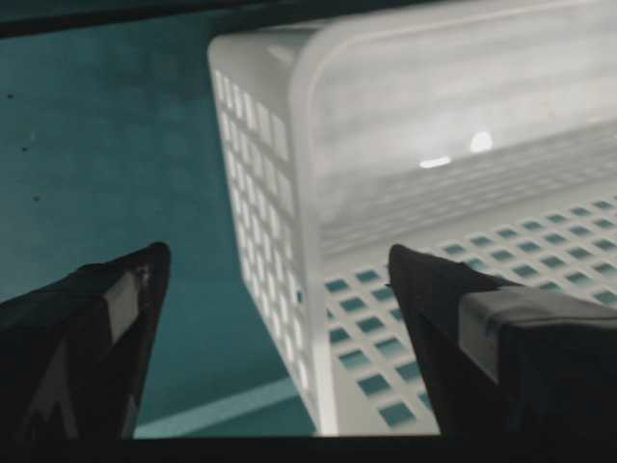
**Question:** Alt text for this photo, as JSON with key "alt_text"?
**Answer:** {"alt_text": "A white plastic basket with a grid of holes on a dark teal surface, seen between two dark gripper fingers"}

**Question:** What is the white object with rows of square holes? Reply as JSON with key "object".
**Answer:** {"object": "plastic basket"}

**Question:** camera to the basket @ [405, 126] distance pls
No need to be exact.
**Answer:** 11 inches.

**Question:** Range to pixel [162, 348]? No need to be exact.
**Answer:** 11 inches.

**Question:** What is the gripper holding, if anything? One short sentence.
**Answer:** The gripper doesn't appear to be holding anything.

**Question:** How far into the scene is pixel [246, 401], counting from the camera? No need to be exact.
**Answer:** 12 inches.

